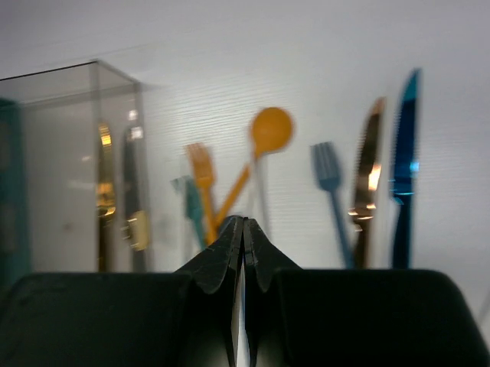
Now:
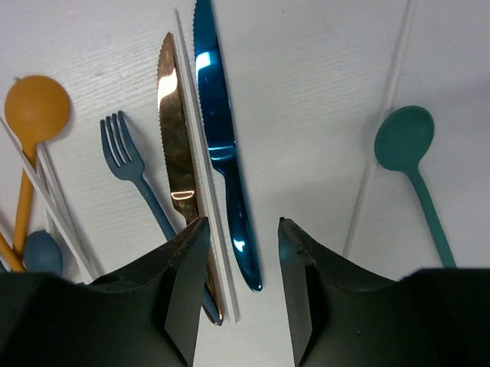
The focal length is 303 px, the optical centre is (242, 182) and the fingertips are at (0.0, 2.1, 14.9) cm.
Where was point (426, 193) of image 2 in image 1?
out of view
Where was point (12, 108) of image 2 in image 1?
[256, 124]
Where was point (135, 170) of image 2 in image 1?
[330, 185]
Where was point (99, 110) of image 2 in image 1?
[315, 138]
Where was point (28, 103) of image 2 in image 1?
[267, 124]
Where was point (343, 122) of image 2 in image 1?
out of view
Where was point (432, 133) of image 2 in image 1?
out of view
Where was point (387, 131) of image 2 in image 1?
out of view
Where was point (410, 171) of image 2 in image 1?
out of view
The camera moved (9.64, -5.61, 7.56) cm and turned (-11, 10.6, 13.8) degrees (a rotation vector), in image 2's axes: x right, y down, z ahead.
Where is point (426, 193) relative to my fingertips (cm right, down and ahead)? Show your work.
Same point in image 1: out of view, so can't triangulate
Depth ≈ 20.5 cm
Right of the camera ≈ 12.6 cm
Down from the camera ≈ 0.8 cm
Offset = (right, down, depth) - fingertips = (12.6, 0.8, 20.5) - (0.0, 2.1, 14.9) = (12.6, -1.3, 5.6) cm
If I closed now, would that point be between the fingertips? no
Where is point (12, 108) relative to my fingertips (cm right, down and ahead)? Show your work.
Same point in image 1: (256, 124)
Lens distortion: small
With the camera's turn undone = (256, 124) rotated by (11, -10.6, -13.8) degrees = (176, 65)
Disparity in x = 176 - 12 = 164 px
Pixels from centre = 176 - 242 = -66 px
Depth = (focal length * move right - pixels from centre * move ahead) / disparity = (303 * 9.64 - (-66) * 7.56) / 164 = (2920.92 - (-498.96)) / 164 = 3419.88 / 164 = 20.9 cm
Right of the camera ≈ -16.1 cm
Down from the camera ≈ -5.2 cm
Offset = (right, down, depth) - fingertips = (-16.1, -5.2, 20.9) - (0.0, 2.1, 14.9) = (-16.1, -7.3, 6.0) cm
If I closed now, would that point be between the fingertips? no
